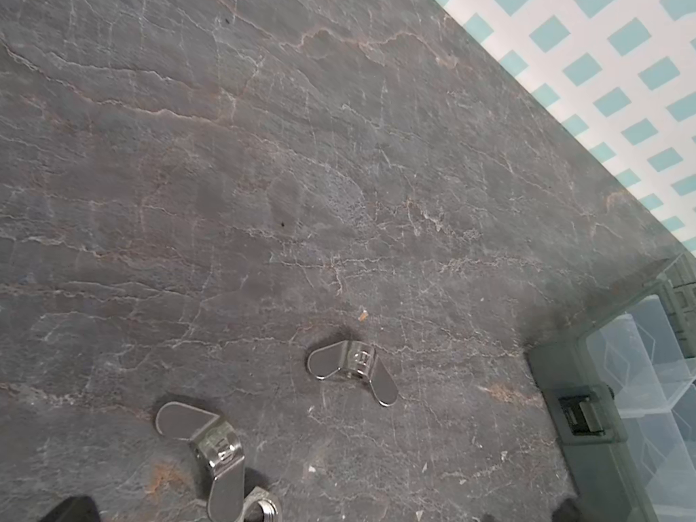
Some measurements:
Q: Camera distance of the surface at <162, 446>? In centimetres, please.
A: 19.6 cm
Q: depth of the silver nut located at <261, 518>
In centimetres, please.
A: 20.9 cm
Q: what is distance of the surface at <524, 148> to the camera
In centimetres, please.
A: 48.0 cm
